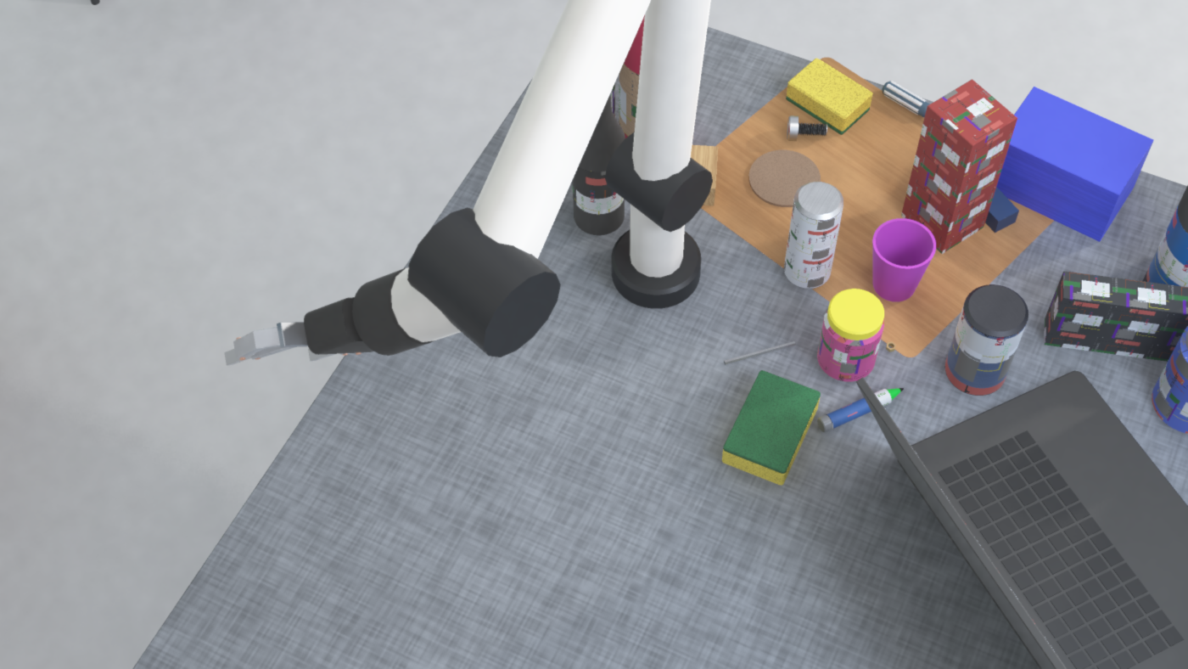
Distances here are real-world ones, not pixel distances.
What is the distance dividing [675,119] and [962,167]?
0.35 m

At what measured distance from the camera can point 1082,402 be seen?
1.68 meters

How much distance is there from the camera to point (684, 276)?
1.75 m

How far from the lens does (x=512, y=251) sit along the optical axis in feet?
3.74

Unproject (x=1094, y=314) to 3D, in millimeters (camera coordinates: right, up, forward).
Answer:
(533, 21, 1678)

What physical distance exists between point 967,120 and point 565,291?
1.572 ft

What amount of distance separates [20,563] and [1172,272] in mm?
1621

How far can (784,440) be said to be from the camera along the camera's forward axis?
1.64 m

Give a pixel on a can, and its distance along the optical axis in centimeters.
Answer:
(813,234), 169.8 centimeters

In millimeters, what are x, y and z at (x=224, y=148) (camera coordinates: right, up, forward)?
(-639, 320, 2720)

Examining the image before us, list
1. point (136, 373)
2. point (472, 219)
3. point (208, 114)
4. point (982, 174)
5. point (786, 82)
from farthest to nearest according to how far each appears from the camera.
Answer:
point (208, 114), point (136, 373), point (786, 82), point (982, 174), point (472, 219)

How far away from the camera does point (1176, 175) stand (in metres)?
2.66

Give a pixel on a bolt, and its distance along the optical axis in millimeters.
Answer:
[804,128], 1893 millimeters

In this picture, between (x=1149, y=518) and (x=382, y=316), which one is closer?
(x=382, y=316)

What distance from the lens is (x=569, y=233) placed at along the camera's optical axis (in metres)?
1.83

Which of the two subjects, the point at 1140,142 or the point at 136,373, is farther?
the point at 136,373

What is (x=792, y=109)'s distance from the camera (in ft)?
6.35

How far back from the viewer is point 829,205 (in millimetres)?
1681

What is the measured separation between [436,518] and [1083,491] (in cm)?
66.8
